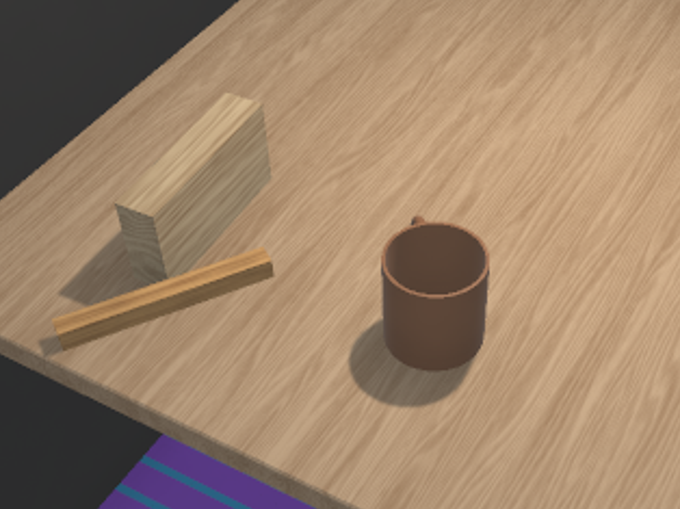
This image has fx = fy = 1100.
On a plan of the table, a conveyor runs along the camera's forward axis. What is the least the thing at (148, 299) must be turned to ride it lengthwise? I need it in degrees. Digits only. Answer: 68
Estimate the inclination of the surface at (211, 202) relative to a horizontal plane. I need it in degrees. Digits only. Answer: 90
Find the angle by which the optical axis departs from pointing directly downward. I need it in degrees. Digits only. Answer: 46
